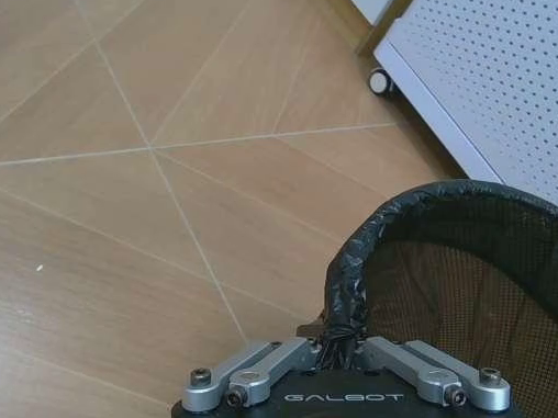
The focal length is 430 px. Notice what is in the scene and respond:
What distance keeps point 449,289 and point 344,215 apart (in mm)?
389

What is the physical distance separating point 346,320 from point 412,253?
10.2 centimetres

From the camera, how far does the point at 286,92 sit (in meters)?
0.767

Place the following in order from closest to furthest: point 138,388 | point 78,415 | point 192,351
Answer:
point 78,415, point 138,388, point 192,351

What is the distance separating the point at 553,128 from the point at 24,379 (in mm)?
735

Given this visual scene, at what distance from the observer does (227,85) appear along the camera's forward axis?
711 millimetres

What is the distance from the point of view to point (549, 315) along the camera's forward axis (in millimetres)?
250

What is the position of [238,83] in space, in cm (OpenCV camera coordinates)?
(-6.4, -20.5, 72.5)

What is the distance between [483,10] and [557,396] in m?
0.646

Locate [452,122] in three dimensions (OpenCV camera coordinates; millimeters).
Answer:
(312, -156, 764)

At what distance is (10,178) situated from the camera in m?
0.466

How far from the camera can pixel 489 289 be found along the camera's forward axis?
262 mm

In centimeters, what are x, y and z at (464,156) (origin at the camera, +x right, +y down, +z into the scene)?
(33.2, -9.4, 75.6)

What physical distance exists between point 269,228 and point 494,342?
13.83 inches

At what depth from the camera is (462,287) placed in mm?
263

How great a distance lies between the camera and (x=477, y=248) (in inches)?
10.24

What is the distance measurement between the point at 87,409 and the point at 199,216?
0.797ft

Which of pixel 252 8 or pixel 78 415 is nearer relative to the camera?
pixel 78 415

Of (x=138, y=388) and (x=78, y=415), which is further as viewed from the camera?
(x=138, y=388)

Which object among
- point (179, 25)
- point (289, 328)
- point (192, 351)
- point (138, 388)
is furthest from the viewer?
point (179, 25)

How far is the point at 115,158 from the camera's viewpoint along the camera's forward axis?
535mm

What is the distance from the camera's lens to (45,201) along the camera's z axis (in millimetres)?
466
